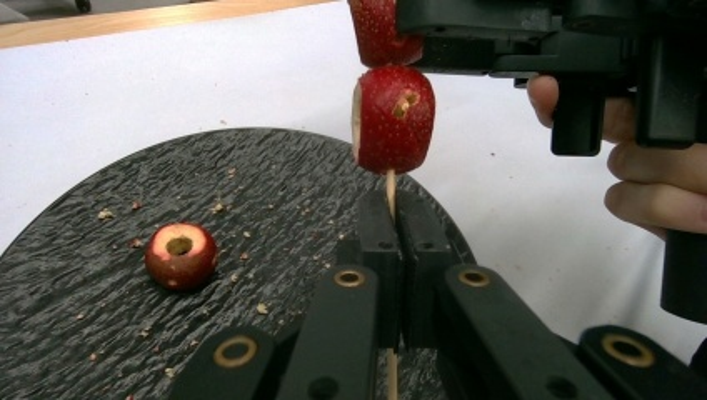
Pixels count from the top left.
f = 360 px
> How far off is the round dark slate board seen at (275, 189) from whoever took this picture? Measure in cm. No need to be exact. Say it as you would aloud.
twenty-one centimetres
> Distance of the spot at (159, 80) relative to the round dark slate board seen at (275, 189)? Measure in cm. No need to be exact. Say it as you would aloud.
sixteen centimetres
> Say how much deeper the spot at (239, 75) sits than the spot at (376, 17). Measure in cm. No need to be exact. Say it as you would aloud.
twenty-two centimetres
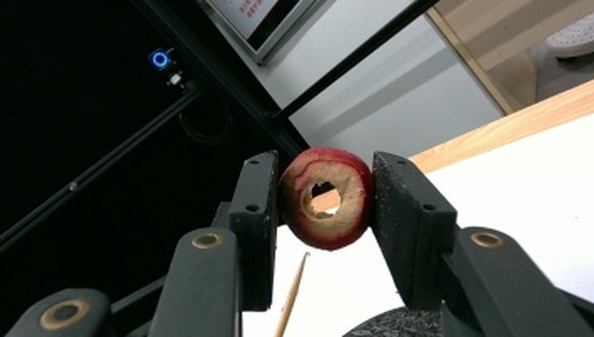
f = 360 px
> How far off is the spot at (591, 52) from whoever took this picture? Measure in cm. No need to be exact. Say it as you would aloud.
one hundred fifty-eight centimetres
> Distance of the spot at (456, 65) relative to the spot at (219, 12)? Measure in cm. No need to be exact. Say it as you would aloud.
one hundred five centimetres
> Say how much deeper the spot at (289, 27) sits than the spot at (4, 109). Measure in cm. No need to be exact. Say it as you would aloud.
forty-four centimetres
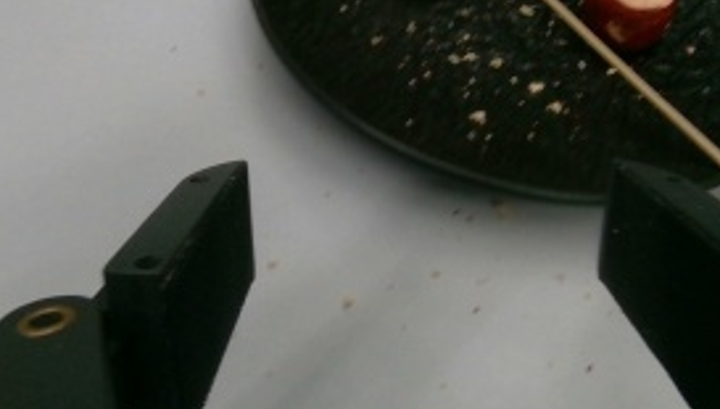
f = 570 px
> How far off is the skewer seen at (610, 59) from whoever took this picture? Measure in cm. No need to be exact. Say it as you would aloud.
twenty centimetres
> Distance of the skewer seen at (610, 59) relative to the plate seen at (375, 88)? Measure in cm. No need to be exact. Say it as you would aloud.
nine centimetres
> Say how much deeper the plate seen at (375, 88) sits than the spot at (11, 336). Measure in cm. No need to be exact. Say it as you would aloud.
eleven centimetres
